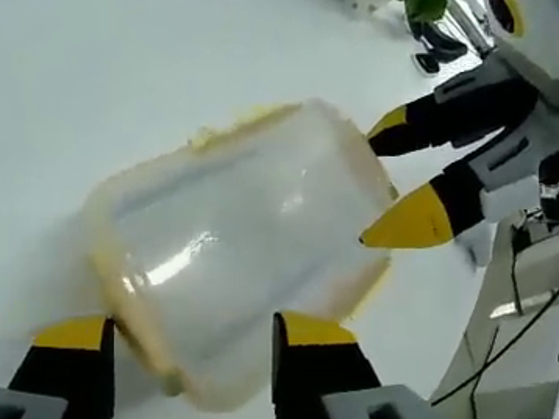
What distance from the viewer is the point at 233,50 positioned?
280mm

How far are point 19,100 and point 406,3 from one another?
0.611 meters

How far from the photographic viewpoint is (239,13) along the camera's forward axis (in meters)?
0.307

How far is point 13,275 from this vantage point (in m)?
0.132

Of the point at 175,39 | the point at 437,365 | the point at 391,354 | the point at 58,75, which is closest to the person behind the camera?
the point at 58,75

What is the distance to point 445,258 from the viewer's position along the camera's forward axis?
390mm

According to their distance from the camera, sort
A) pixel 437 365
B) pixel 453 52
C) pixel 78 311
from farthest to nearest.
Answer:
pixel 453 52, pixel 437 365, pixel 78 311

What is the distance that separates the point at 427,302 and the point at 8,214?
0.388 meters

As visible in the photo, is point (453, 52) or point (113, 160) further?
point (453, 52)

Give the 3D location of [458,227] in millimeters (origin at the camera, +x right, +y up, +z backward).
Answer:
(89, -12, -145)

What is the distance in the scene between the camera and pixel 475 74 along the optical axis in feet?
0.580

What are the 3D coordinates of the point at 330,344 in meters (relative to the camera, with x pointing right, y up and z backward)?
(0.017, -0.041, -0.094)

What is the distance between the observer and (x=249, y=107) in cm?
26.8

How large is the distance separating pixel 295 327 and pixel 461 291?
15.45 inches

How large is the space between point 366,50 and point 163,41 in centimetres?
32.6

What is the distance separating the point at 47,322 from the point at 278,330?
0.127m

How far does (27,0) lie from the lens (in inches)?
6.66

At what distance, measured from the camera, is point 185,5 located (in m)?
0.266

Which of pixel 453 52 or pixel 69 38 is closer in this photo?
pixel 69 38

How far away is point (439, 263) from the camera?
375 millimetres

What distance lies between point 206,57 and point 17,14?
0.558 feet

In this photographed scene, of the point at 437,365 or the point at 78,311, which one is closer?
the point at 78,311

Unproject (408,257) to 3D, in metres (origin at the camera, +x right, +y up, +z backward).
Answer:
(0.140, -0.054, -0.336)
